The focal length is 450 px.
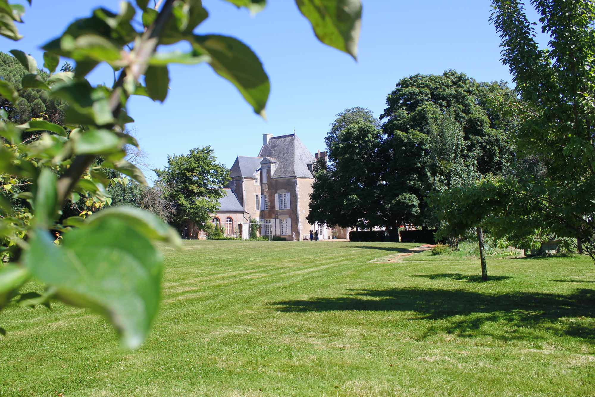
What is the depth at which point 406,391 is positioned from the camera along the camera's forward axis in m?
5.02

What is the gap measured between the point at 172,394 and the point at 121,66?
208 inches

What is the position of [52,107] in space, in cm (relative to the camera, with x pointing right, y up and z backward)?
(-1005, 372, -1848)

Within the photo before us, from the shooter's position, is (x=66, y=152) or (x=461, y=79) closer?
(x=66, y=152)

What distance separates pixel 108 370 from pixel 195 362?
1078mm

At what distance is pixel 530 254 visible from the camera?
21312 millimetres

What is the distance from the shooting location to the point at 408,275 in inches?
606

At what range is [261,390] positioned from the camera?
511 cm

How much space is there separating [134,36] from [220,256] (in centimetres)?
2173

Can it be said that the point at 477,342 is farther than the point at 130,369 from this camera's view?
Yes

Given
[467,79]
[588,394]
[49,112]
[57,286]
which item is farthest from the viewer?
[467,79]

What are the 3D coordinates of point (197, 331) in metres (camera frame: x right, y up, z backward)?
(-1.69, -2.25, -7.68)

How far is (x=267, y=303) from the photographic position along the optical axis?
10.1 meters

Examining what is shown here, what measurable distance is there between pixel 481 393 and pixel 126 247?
550cm

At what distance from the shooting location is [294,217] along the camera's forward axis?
50.1 meters

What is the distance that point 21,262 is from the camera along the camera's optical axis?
305 mm

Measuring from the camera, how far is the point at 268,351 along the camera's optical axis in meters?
6.52

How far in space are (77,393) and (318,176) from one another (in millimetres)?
32643

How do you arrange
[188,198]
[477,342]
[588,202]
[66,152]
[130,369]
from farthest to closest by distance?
[188,198]
[588,202]
[477,342]
[130,369]
[66,152]

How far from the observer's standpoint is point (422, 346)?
675 centimetres

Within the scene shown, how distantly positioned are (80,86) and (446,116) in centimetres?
2483

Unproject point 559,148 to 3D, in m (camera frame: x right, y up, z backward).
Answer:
(5.18, 0.99, -8.92)

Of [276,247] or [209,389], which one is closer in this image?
[209,389]
